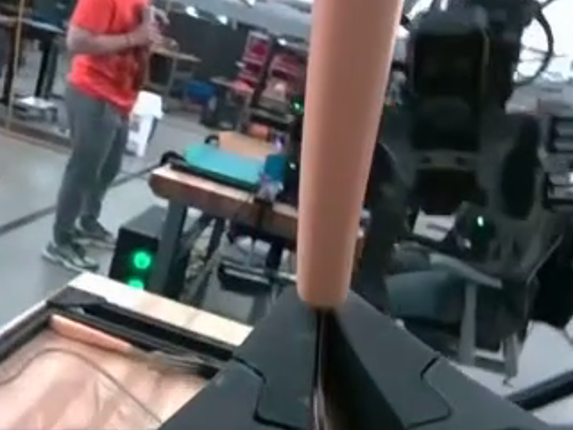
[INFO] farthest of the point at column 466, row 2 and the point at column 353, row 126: The point at column 466, row 2.
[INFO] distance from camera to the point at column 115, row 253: 2352 millimetres.
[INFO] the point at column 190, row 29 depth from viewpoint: 5190 millimetres.
